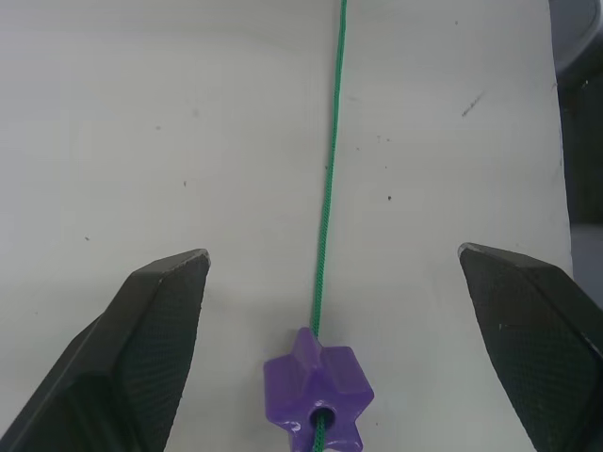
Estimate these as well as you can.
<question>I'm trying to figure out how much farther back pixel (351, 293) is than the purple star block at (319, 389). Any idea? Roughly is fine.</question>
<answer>Estimated 4cm.</answer>
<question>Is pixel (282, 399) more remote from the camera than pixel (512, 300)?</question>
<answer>yes</answer>
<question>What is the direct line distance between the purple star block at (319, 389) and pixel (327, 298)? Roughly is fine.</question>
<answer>About 4cm, straight-line.</answer>
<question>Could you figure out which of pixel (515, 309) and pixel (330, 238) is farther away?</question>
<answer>The more distant is pixel (330, 238).</answer>
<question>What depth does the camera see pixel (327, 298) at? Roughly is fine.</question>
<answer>Maybe 15cm.</answer>
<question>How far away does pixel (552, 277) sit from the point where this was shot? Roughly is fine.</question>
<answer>That's 7cm.</answer>
